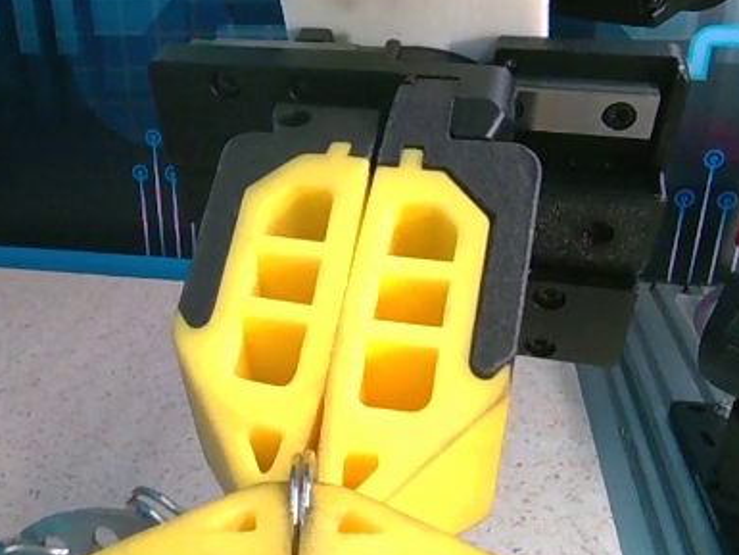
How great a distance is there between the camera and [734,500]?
1.522ft

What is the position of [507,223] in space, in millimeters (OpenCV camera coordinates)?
(21, -8, 117)

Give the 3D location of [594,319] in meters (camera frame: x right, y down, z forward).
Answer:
(0.046, 0.009, 0.160)

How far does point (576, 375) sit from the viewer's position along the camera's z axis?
0.605 meters

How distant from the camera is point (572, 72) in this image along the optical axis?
0.141m

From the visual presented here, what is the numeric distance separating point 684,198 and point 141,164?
21.01 inches

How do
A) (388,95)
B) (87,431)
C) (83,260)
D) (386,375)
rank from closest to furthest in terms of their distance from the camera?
(386,375) < (388,95) < (87,431) < (83,260)

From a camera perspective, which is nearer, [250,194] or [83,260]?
[250,194]

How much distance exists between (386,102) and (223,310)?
5.1 centimetres

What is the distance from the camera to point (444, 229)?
0.119 m

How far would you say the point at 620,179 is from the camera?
0.488 feet

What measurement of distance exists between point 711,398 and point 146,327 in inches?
18.05

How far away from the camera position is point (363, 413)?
0.104 meters

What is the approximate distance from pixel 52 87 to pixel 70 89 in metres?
0.020

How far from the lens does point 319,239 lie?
0.410 feet

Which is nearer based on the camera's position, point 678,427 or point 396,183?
point 396,183

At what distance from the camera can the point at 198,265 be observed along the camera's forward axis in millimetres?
117

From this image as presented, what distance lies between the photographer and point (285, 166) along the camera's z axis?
12.6 cm

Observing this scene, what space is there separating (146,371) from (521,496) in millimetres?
301

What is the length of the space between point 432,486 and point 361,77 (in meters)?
0.072

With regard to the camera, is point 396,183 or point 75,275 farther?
point 75,275

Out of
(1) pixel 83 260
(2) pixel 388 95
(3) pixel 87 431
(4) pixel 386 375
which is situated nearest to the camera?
(4) pixel 386 375

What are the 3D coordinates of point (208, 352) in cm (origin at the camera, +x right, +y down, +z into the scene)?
(-2.4, 1.1, 11.0)
